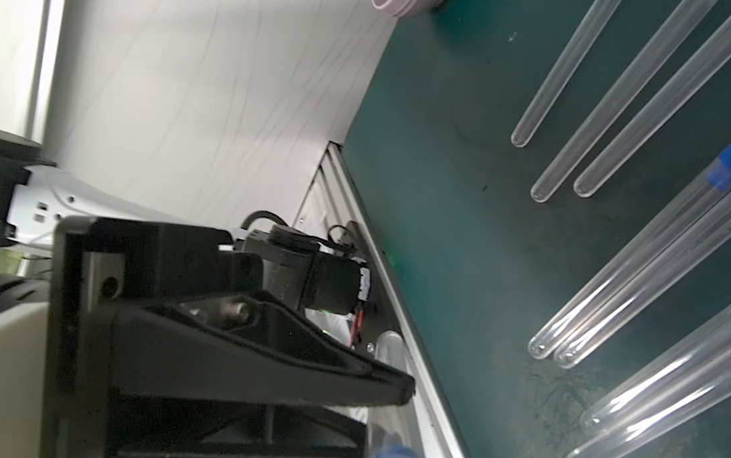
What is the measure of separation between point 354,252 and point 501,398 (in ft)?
0.869

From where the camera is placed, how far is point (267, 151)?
727mm

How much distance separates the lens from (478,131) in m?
0.412

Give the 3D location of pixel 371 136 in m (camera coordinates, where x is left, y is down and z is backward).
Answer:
(-0.011, -0.116, -0.619)

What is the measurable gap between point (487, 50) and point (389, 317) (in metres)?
0.258

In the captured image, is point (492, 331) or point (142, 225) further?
point (492, 331)

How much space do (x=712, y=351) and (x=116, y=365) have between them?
24.8 cm

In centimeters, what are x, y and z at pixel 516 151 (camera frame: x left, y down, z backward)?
(-12.3, -5.8, -36.1)

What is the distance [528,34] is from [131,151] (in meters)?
0.568

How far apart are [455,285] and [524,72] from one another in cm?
17.7

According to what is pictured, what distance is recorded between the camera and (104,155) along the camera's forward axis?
678 mm

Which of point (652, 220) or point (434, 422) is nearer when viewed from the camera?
point (652, 220)

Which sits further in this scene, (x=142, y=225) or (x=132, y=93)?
(x=132, y=93)

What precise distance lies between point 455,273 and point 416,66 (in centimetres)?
27.8

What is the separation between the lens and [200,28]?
0.622 meters

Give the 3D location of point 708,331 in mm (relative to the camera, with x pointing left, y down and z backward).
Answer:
(-167, 47, -208)

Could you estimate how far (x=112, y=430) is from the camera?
123 mm

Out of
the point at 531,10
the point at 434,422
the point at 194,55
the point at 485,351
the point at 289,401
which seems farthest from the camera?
the point at 194,55

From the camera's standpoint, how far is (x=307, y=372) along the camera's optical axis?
12.3cm

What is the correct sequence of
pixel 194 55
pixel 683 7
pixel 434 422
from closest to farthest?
pixel 683 7 < pixel 434 422 < pixel 194 55

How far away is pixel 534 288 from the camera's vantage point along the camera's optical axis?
1.013 ft

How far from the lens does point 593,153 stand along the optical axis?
29.5 cm

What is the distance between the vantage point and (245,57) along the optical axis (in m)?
0.651
